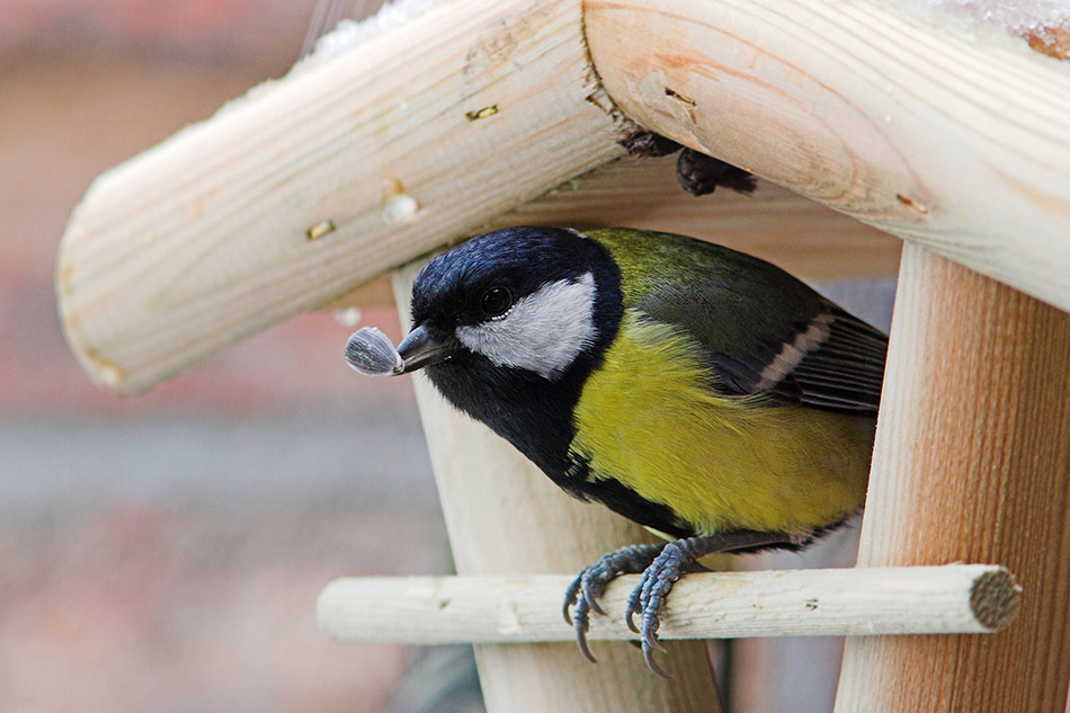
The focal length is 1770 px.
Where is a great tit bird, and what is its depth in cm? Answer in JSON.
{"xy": [657, 390], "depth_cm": 30.4}
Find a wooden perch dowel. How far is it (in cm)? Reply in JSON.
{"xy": [688, 604], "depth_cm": 28.9}
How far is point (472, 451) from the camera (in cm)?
33.5
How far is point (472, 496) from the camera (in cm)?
33.4
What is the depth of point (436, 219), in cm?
31.3
